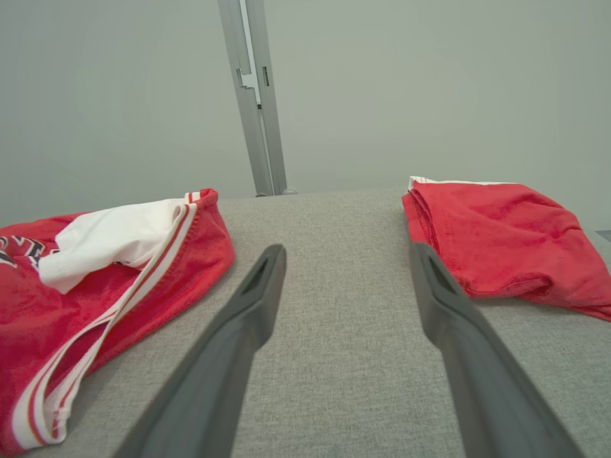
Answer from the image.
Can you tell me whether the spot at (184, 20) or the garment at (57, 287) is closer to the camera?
The garment at (57, 287)

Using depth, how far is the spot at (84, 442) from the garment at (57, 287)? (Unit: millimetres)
107 millimetres

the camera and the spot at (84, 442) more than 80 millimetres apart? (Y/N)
Y

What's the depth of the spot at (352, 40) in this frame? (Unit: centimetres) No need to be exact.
59 centimetres

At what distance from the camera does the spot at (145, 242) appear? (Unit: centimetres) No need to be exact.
26 centimetres

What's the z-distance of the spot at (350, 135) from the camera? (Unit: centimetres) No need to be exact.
68 centimetres

